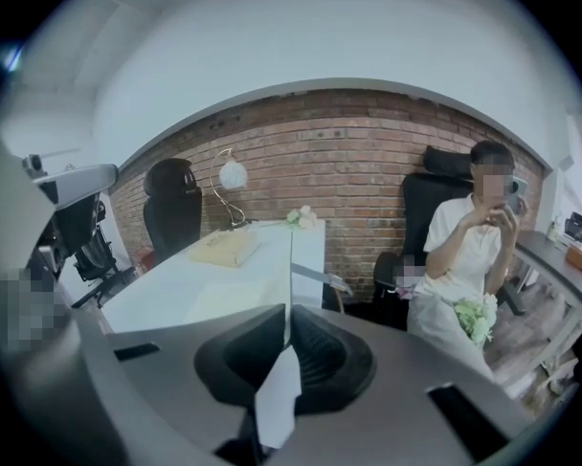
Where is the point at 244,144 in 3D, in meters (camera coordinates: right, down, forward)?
(-0.272, -0.516, 0.748)

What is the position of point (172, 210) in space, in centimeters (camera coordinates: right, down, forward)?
(-53.0, -10.3, 53.8)

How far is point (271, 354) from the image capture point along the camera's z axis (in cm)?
8.4

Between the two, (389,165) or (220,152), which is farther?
(220,152)

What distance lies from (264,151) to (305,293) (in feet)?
2.49

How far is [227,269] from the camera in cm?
41.4

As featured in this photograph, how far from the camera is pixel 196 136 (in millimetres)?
767

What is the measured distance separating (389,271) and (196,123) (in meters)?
1.36

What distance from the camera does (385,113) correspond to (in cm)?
54.3

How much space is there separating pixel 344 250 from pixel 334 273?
0.600 ft

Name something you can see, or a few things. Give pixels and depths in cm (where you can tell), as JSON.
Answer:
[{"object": "person", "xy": [468, 256]}, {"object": "black swivel chair", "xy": [170, 216], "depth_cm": 52.7}, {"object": "brick wall", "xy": [357, 159], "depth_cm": 66.9}]

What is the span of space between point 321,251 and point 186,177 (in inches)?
28.94

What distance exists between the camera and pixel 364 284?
3.044 ft

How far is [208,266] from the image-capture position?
1.424 feet

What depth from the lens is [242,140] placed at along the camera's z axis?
738 mm

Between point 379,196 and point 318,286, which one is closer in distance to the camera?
point 318,286

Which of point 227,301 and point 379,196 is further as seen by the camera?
point 379,196

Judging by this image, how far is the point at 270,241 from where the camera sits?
0.58 metres
